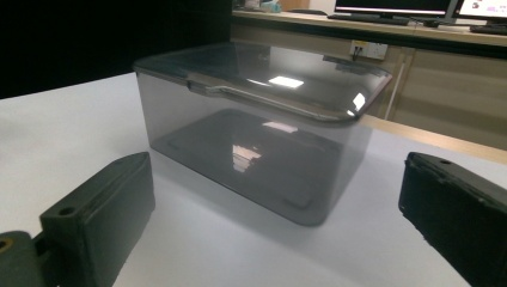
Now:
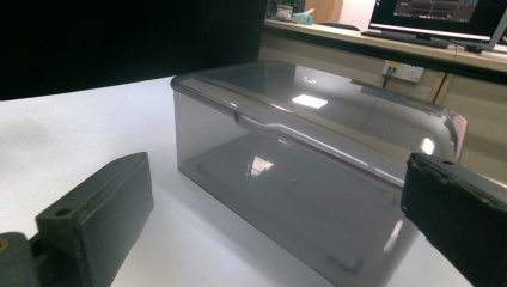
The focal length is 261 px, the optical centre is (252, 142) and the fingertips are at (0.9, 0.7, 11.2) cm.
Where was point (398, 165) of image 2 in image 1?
[329, 109]
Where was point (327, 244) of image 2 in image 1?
[281, 189]
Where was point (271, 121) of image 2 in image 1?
[217, 84]
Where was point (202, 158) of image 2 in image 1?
[173, 136]
